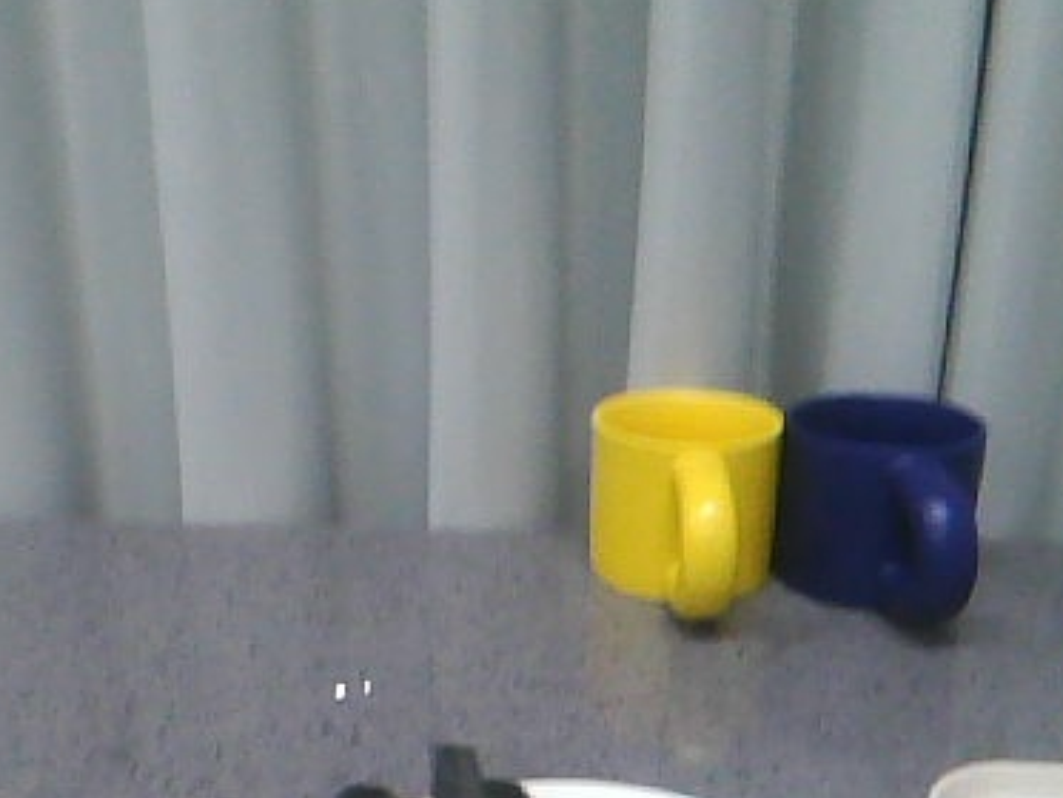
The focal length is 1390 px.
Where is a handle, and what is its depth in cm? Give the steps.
Location: (702, 571)
Edge pixels: (701, 620), (708, 455)
Span in the image = √((708 - 701)² + (620 - 455)²) = 165 px
Actual span ≈ 7.2 cm
Depth = focal length · actual span / span in the image = 1390 · 7.2 / 165 = 60.7 cm
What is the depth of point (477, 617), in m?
0.647
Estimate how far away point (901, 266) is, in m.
0.667
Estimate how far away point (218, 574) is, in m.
0.700
